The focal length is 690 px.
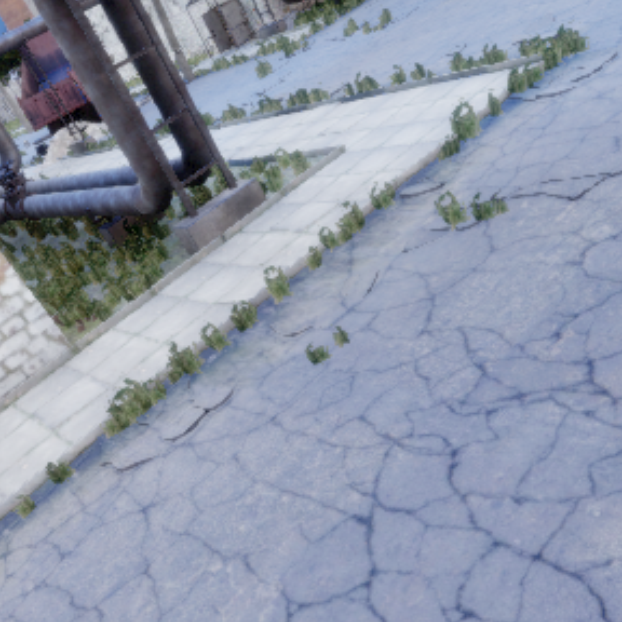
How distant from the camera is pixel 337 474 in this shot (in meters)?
6.03

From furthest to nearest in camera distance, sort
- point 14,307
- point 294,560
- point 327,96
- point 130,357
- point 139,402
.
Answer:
point 327,96
point 14,307
point 130,357
point 139,402
point 294,560

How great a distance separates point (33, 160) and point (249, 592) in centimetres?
3995

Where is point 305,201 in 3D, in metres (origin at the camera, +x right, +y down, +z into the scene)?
(-0.08, -1.88, 12.97)

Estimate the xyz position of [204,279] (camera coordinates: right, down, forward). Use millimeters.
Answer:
(-1786, -441, 11863)

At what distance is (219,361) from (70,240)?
457 inches

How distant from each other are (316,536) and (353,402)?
1719mm

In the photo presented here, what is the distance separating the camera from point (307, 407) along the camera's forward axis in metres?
7.16

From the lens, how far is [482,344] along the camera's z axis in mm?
6753

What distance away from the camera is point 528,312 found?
22.6 feet

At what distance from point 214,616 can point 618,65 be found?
1076 cm

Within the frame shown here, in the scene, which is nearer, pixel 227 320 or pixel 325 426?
pixel 325 426

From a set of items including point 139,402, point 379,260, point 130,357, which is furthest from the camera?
point 130,357

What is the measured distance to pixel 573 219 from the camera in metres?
8.09

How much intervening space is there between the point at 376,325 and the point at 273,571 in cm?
344

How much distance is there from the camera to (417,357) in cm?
706

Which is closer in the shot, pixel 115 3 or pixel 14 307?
pixel 14 307

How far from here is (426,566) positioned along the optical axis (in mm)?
4721

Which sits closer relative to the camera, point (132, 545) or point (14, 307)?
point (132, 545)

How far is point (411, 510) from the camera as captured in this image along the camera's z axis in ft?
17.2

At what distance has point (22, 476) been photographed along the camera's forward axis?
8.67m

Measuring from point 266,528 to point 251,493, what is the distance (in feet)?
1.85

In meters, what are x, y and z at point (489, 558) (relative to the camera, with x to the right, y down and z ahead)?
(1.23, 1.72, 4.55)
